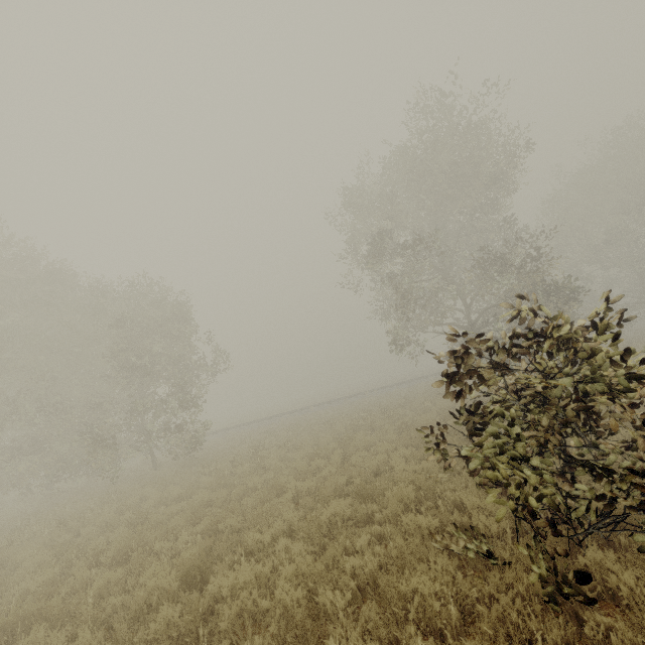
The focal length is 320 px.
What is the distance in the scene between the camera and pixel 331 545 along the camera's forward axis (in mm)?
5758

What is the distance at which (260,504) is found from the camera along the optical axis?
9.51 meters

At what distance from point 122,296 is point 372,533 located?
19.6m

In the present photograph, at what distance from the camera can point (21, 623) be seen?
5809 mm

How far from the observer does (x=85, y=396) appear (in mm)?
20438

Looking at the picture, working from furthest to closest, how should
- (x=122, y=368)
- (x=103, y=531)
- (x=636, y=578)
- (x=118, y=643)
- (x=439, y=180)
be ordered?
(x=439, y=180), (x=122, y=368), (x=103, y=531), (x=118, y=643), (x=636, y=578)

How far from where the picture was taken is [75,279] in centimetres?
2045

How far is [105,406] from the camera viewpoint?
17.7 metres

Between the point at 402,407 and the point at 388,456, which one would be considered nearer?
the point at 388,456

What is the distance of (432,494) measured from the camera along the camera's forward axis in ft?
24.5

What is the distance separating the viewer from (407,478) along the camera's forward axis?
25.1ft

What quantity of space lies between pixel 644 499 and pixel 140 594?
7307 millimetres

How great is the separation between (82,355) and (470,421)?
21294mm

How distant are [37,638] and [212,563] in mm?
2808

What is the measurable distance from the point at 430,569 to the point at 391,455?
255 inches

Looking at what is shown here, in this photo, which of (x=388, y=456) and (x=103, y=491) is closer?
(x=388, y=456)

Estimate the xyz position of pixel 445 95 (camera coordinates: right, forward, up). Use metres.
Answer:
(6.61, 17.27, 12.17)

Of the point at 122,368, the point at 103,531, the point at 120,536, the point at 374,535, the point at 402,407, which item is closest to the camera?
the point at 374,535

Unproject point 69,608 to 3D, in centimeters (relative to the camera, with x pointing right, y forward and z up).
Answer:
(-461, 586, -519)

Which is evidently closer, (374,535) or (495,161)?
(374,535)

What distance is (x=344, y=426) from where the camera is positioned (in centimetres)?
1942

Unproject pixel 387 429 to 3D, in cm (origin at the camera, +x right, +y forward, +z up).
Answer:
(314, 1559, -519)
